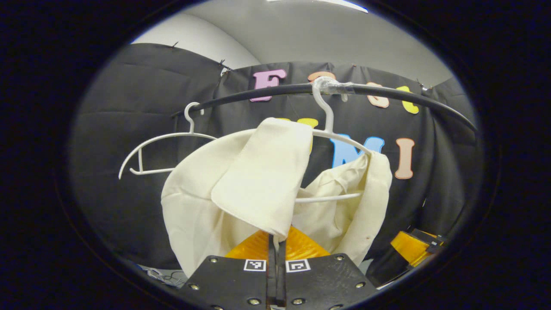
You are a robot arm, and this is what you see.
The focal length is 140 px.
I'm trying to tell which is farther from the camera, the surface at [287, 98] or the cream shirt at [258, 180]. surface at [287, 98]
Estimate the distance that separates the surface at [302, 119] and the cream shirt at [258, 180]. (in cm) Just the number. 82.1
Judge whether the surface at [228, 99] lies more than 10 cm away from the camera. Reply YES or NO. YES
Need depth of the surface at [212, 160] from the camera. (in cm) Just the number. 13.4
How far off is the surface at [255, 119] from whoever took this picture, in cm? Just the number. 97.7
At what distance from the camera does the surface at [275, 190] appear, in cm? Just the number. 10.8
